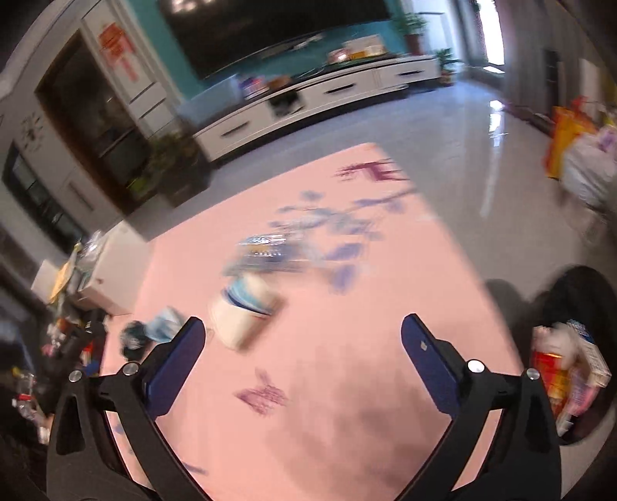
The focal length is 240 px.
- nearer of pixel 163,296 and pixel 241,274: Pixel 241,274
- nearer of pixel 403,367 and pixel 338,91: Pixel 403,367
- nearer of pixel 395,235 and pixel 325,343: Pixel 325,343
- pixel 179,102 depth value: 1.531 meters
- range pixel 395,235 to pixel 338,91: 1.654 meters
